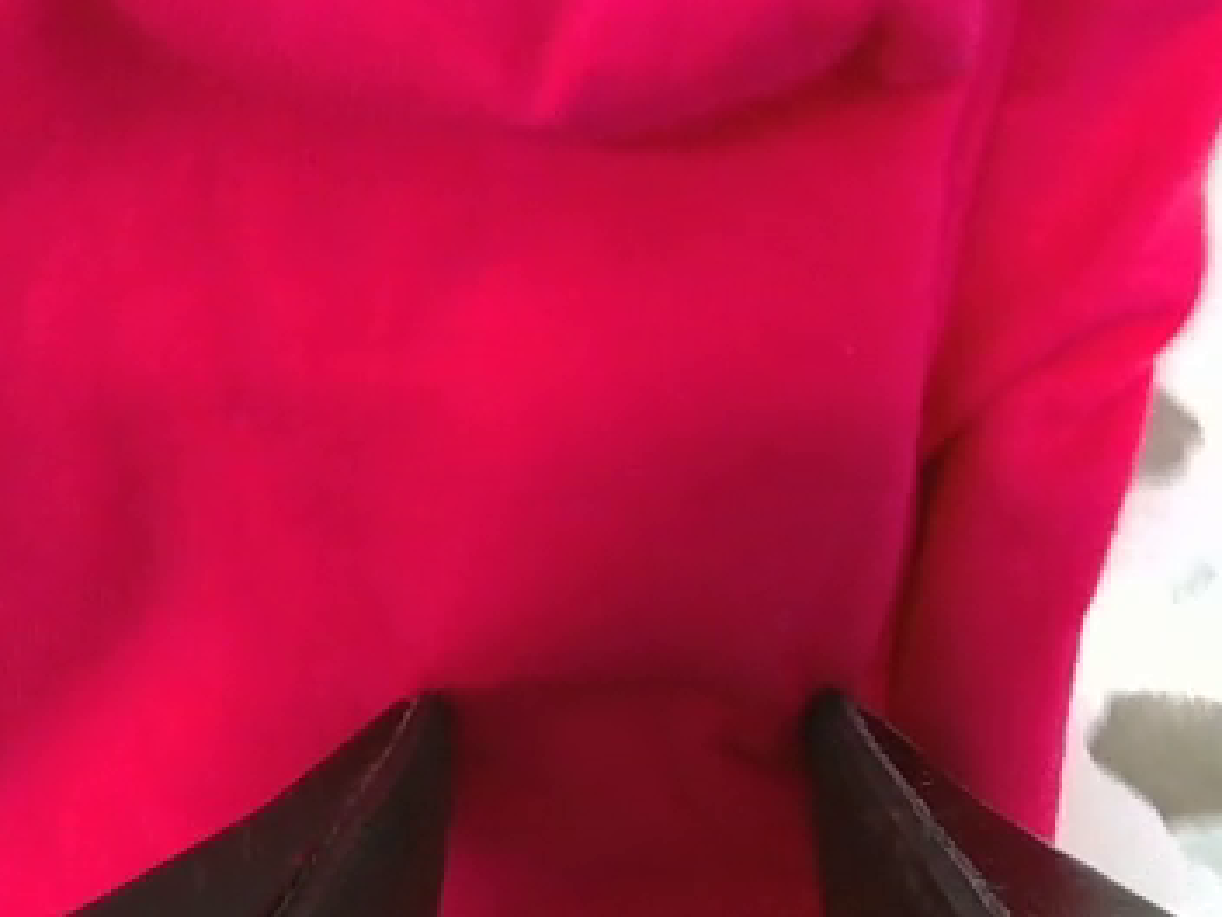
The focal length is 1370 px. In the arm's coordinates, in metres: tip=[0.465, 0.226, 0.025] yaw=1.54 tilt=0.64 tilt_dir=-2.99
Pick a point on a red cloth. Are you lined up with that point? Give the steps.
Red cloth: pixel (199, 237)
Where the gripper would land if lowered straight down: (626, 734)
Offset right in the picture ≈ -0.040 m
Offset up in the picture ≈ 0.054 m
Picture right, in the arm's axes = (cos(yaw), sin(yaw)) = (cos(1.54), sin(1.54)) = (0.031, 1.000)
Picture up, in the arm's axes = (-sin(yaw), cos(yaw)) = (-1.000, 0.031)
Move = offset right * picture right + offset up * picture up = -0.040 * (0.031, 1.000) + 0.054 * (-1.000, 0.031) = (-0.055, -0.038) m
Goal = tip + move = (0.465, 0.226) + (-0.055, -0.038) = (0.410, 0.188) m
Distance to move = sqrt((-0.055)^2 + (-0.038)^2) = 0.067 m
Lined up (within 0.02 m)? 0.067 >= 0.02, so no
